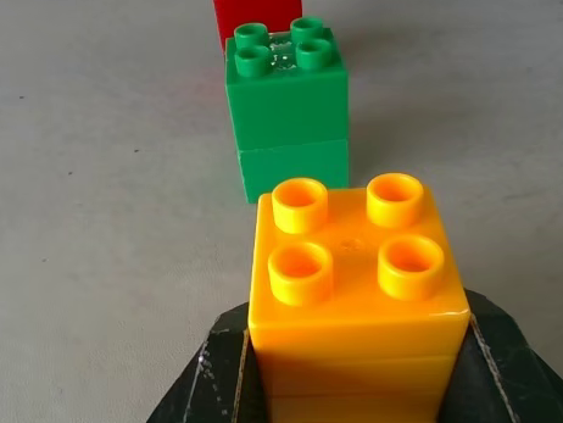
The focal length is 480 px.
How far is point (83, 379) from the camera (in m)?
0.10
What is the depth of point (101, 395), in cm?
10.1
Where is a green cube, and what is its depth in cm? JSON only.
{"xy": [286, 77], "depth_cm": 11.9}
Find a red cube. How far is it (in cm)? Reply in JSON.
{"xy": [273, 7], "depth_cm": 16.4}
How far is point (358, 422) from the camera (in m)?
0.09
